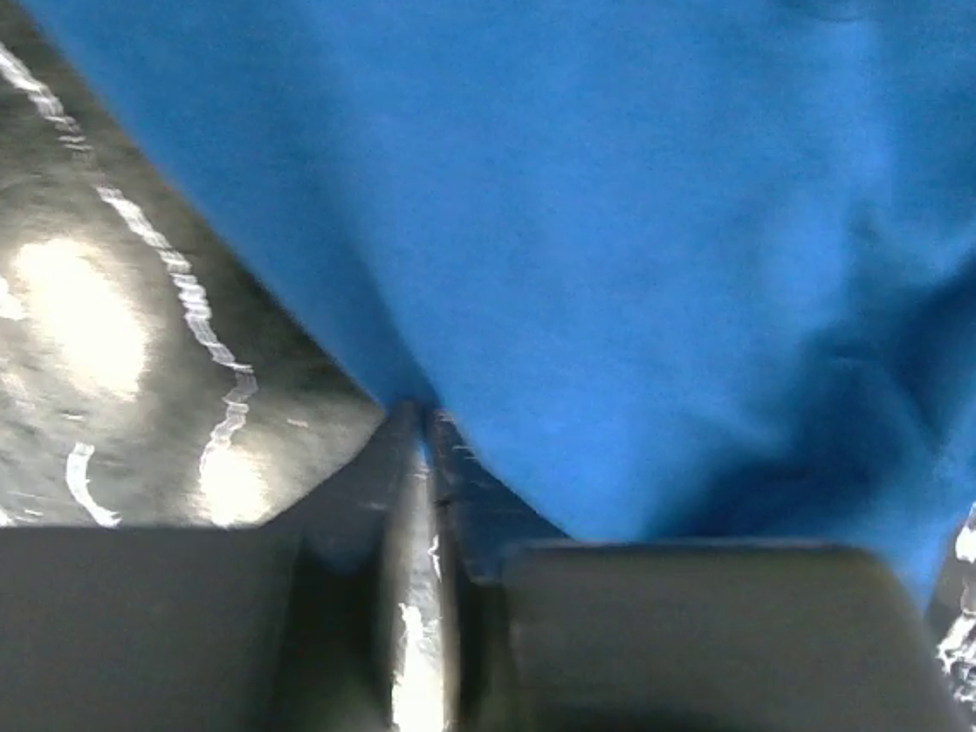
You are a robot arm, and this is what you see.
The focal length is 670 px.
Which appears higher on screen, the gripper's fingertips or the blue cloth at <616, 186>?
The blue cloth at <616, 186>.

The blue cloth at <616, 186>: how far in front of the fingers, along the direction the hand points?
Approximately 0.03 m.

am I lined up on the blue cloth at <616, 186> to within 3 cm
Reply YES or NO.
NO

